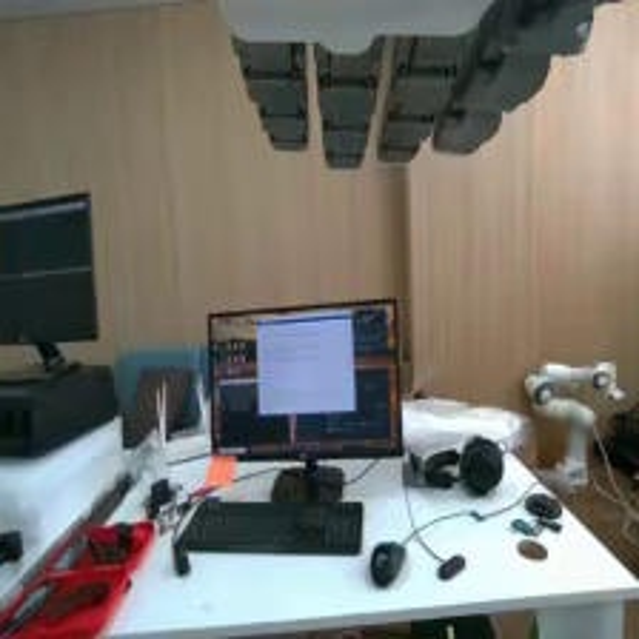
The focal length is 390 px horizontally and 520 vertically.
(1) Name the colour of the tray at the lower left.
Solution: Red
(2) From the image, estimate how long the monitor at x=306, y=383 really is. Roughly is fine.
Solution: 52 cm
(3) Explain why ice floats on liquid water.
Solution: Ice floats because water expands as it freezes, making ice less dense than liquid water.
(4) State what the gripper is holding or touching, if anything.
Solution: Nothing
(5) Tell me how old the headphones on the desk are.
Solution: The photo can't show how old the headphones are, so I can't tell.
